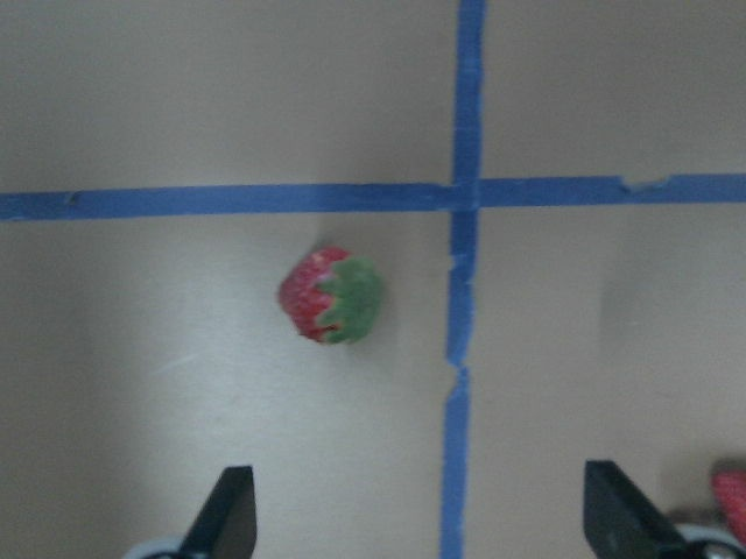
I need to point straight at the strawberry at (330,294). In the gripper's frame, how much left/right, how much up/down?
left 2.6cm; up 5.3cm

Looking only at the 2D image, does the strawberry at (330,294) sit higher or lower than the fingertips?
higher

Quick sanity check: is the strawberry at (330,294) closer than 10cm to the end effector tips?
yes

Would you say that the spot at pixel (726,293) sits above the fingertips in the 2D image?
yes

